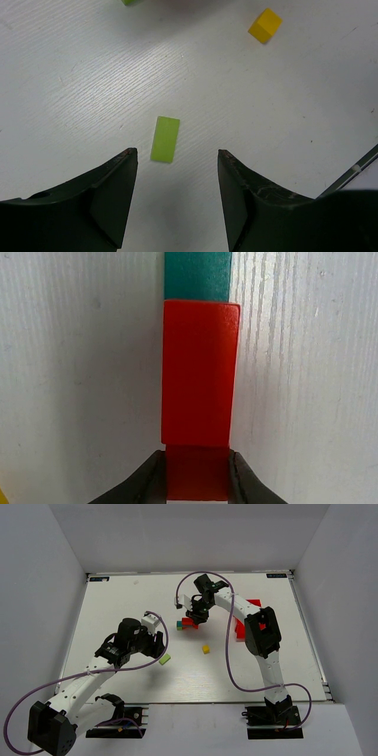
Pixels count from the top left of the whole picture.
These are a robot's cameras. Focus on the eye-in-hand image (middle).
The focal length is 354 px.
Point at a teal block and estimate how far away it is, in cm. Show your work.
Pixel: (197, 265)
Opposite edges: (164, 263), (230, 266)
Size in the image = sqrt((230 - 164)**2 + (266 - 263)**2) = 66 px
Actual size ~ 2.4 cm
Depth = focal length * actual size / size in the image = 354 * 2.4 / 66 = 12.9 cm
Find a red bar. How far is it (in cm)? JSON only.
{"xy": [200, 383], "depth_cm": 12.3}
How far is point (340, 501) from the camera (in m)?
0.211
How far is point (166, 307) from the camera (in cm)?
11.4
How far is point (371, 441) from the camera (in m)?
0.199
